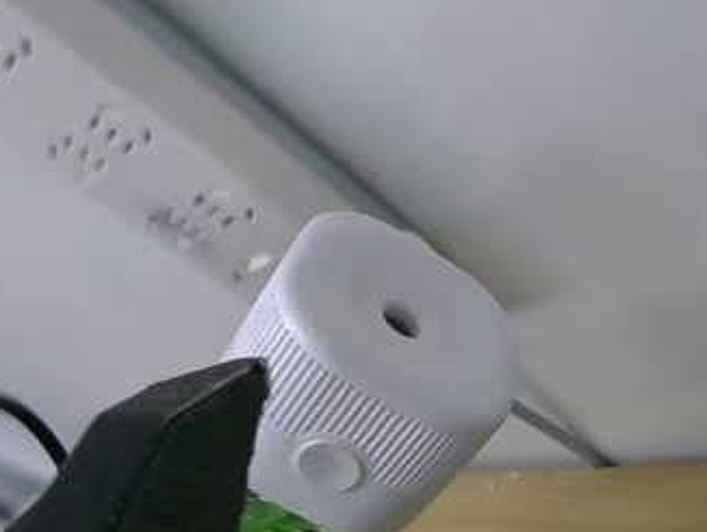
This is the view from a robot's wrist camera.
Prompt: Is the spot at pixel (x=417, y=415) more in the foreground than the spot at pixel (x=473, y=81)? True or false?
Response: True

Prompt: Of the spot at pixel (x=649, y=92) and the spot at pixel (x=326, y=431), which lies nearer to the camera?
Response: The spot at pixel (x=326, y=431)

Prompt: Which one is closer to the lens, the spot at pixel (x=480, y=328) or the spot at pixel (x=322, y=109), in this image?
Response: The spot at pixel (x=480, y=328)

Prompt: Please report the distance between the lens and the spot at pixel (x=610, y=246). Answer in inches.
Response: 11.2 inches

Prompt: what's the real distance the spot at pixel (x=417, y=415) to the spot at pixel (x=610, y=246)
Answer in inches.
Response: 5.9 inches

